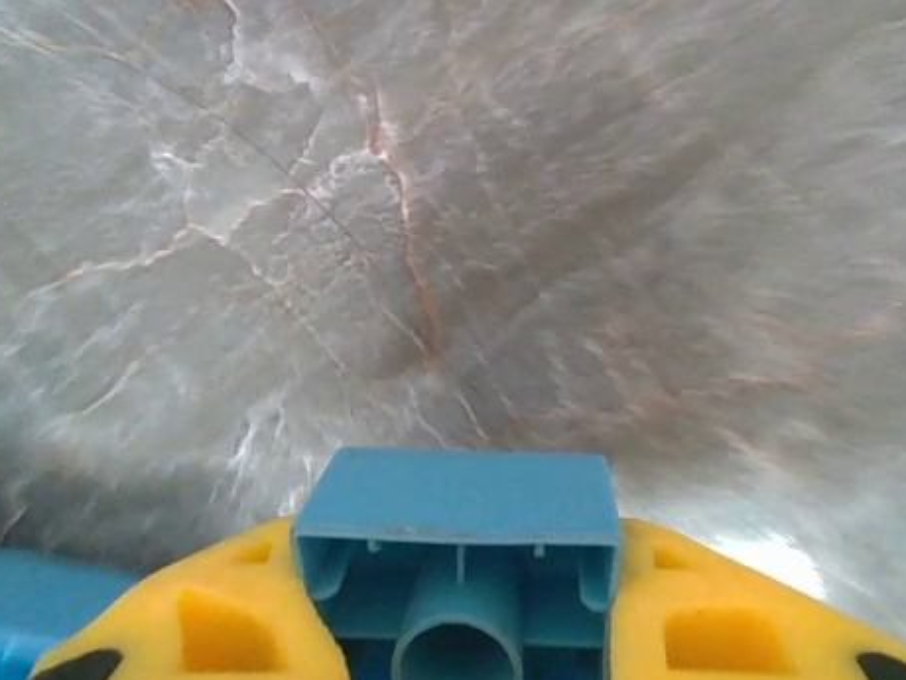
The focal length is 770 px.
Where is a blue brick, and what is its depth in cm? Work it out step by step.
Position in the image: (452, 552)
Endpoints: (316, 602), (611, 602)
Size in pixels = 611 - 316 = 295 px
Actual size ≈ 2.8 cm
Distance = focal length · actual size / size in pixels = 770 · 2.8 / 295 = 7.3 cm
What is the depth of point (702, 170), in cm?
10.9
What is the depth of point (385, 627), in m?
0.067
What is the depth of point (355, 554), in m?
0.082
